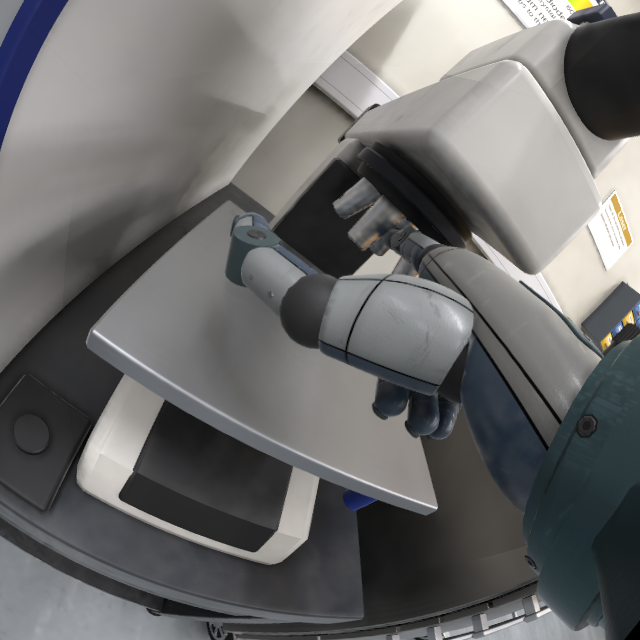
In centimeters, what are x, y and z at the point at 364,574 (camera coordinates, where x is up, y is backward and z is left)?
(-34.8, -35.1, -6.1)

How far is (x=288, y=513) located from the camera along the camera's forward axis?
230 millimetres

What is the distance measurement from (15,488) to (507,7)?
1.459 m

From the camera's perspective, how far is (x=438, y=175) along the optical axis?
147 millimetres

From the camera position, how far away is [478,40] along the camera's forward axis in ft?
2.218

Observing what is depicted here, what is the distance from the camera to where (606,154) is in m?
0.120

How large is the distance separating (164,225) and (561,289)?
57.72 inches

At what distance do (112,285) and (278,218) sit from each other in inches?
9.05

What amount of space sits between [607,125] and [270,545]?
0.360 metres

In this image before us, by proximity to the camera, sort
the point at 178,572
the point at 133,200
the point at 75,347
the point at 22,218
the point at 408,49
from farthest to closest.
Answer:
the point at 408,49, the point at 133,200, the point at 75,347, the point at 178,572, the point at 22,218

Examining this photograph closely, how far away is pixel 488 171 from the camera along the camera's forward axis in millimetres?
120

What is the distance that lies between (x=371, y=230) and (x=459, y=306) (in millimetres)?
132

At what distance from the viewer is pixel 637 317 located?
3.420 feet

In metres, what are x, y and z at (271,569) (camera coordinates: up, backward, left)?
(-0.222, -0.230, 0.043)

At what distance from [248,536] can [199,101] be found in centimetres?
36.8

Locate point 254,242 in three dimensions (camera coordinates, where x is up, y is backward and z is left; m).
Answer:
(0.025, -0.104, 0.021)

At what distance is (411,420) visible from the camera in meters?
0.123

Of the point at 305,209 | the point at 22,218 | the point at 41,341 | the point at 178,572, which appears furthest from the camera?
the point at 305,209

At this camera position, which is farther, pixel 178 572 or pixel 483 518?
pixel 483 518

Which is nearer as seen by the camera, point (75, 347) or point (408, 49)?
point (75, 347)

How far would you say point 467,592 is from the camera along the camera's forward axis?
23.7cm

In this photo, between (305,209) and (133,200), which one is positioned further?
(305,209)

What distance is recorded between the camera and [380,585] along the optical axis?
0.321 metres
